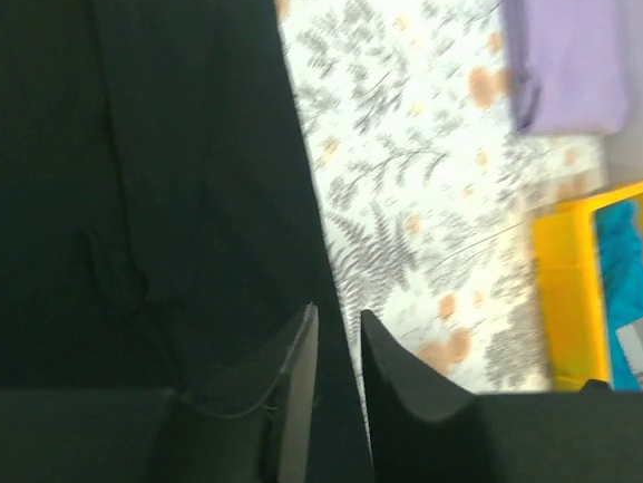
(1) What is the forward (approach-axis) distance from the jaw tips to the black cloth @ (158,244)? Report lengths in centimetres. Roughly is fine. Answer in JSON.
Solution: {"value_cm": 8}
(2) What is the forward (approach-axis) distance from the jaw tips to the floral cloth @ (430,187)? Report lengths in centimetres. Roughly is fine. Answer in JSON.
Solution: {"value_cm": 21}
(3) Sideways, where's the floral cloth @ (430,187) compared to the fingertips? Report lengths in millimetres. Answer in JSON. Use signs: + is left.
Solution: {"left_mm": -78}
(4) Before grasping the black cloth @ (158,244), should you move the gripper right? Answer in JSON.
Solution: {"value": false}
